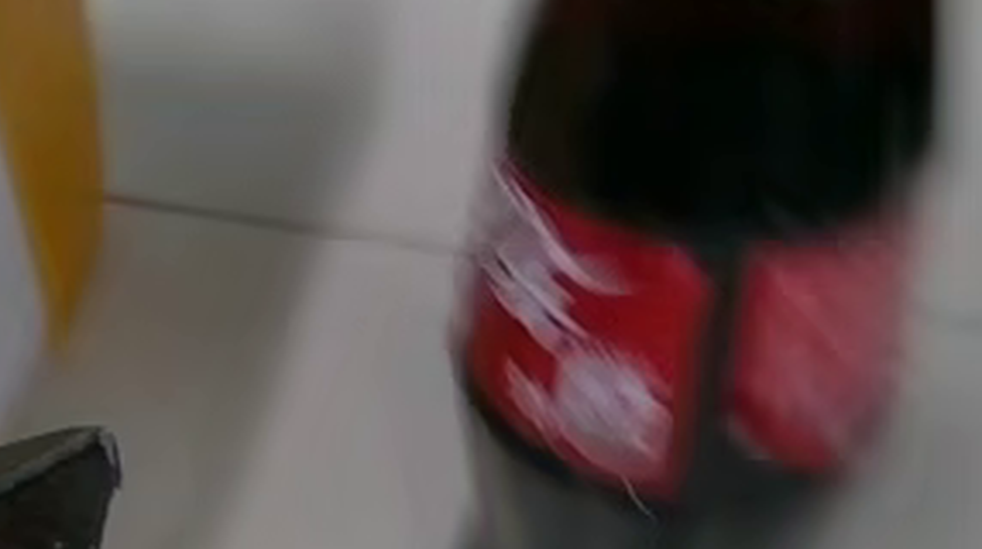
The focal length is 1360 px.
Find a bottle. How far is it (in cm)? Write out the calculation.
Position in the image: (691, 235)
Edge pixels: (498, 139), (915, 201)
Span in the image = √((915 − 498)² + (201 − 139)²) = 422 px
True span ≈ 4.7 cm
Depth = focal length × true span ÷ span in the image = 1360 × 4.7 ÷ 422 = 15.1 cm
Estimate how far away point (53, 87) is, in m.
0.261
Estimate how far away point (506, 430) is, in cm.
17.5
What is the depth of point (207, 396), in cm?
27.8
